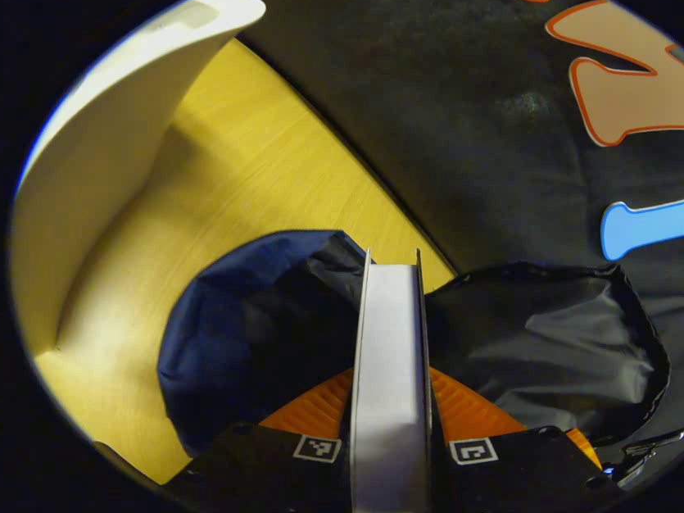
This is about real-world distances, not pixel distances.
the spot at pixel (x=474, y=179) / the spot at pixel (x=215, y=138) distance	12.9 inches.
real distance the spot at pixel (x=468, y=69) to the spot at pixel (x=505, y=230)	11.8 inches.
the spot at pixel (x=457, y=176) range from camera	12.8 inches.
closer to camera (the spot at pixel (x=479, y=152) vs the spot at pixel (x=474, y=179))	The spot at pixel (x=479, y=152).
the spot at pixel (x=215, y=138) camera range	8.6 inches.
depth reading for the spot at pixel (x=551, y=214)	11.7 inches.
depth of the spot at pixel (x=468, y=69)	7.2 inches.
the spot at pixel (x=505, y=230) depth	14.6 inches.
